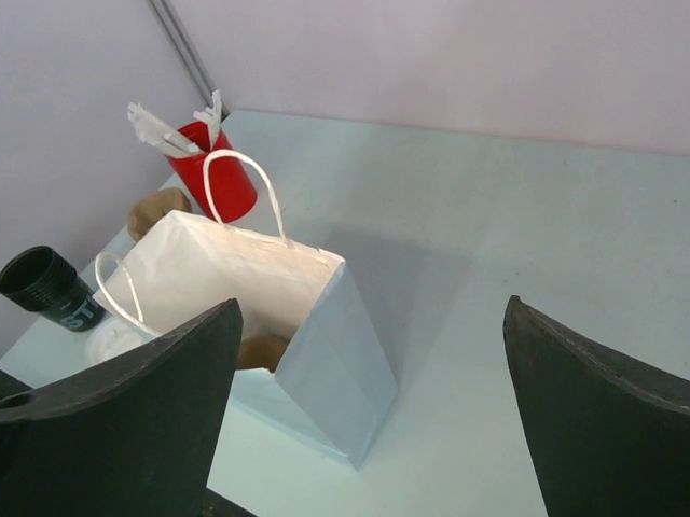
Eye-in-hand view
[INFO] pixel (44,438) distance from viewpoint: 6.3 centimeters
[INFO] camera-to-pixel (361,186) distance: 83.9 centimeters
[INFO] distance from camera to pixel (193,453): 11.3 centimeters
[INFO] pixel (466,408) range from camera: 54.5 centimeters
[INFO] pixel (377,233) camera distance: 75.8 centimeters
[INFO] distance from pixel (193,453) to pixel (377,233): 65.8 centimeters
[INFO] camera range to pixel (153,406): 9.3 centimeters
